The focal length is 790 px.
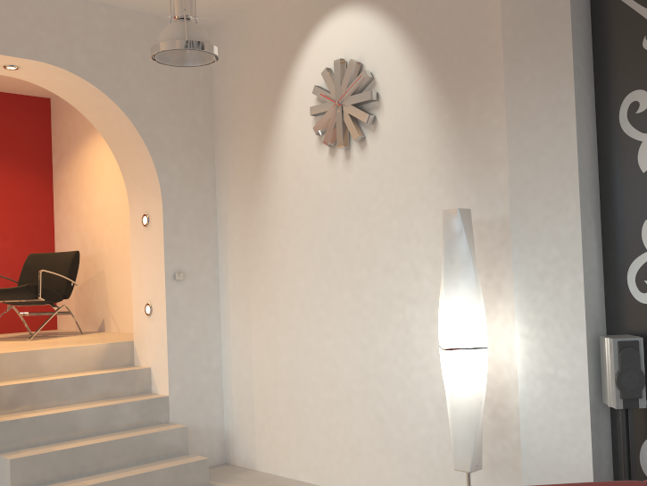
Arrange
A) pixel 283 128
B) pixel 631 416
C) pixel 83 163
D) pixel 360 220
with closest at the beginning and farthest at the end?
pixel 631 416 < pixel 360 220 < pixel 283 128 < pixel 83 163

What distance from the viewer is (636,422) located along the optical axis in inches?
151

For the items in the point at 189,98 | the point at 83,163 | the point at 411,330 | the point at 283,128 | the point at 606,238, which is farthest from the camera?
the point at 83,163

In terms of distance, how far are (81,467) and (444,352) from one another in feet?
8.78

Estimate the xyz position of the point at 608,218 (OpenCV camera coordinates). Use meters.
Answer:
(1.43, -0.12, 3.94)

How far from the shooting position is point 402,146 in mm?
4944

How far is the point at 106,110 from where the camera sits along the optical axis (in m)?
5.97

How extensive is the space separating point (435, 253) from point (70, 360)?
9.81ft

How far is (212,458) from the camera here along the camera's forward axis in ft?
20.4

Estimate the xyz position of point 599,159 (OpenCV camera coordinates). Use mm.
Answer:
(1392, -421, 3977)

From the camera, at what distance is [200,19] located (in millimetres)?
6232

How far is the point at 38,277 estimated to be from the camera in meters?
7.05

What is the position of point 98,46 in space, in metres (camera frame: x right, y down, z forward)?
(-1.63, -1.42, 5.77)

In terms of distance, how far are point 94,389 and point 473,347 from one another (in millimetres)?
3104

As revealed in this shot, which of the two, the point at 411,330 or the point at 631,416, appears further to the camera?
the point at 411,330

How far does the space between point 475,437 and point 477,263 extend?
3.29 feet

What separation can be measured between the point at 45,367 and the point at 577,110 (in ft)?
13.7

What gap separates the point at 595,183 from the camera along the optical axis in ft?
13.0

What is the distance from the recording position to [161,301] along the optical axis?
6.07 meters

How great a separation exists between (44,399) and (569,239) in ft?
12.4

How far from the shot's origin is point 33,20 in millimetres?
5455

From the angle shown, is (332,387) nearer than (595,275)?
No

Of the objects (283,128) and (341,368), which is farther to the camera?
(283,128)
